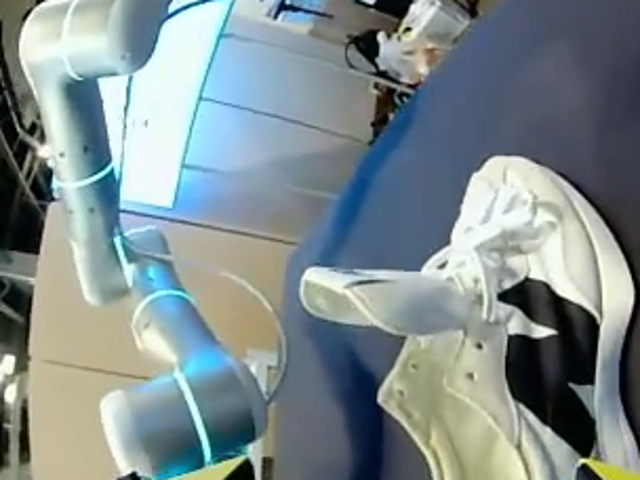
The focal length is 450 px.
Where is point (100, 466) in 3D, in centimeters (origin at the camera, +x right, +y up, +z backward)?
(-124.6, -112.0, -195.3)

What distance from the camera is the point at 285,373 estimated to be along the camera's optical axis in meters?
0.993

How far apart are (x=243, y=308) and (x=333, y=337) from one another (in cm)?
159.4

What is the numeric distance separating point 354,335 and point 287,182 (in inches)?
77.92

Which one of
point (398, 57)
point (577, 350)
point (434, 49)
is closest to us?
point (577, 350)

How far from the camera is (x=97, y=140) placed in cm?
53.8

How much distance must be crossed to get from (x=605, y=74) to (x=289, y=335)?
872 millimetres

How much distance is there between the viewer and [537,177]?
9.90 inches

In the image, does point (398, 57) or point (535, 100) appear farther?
point (398, 57)

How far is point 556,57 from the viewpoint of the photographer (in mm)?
319

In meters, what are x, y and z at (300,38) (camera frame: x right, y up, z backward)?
(-0.203, 1.456, -3.013)

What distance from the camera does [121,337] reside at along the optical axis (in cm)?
211.4

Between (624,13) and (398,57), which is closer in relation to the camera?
(624,13)

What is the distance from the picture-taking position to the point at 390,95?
110.49 inches

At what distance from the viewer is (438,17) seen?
2088 mm

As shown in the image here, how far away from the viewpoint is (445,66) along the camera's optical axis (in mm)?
526

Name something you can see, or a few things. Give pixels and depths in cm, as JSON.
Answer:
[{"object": "white shoe", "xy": [506, 394], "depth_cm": 17.4}]

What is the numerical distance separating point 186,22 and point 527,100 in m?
1.991
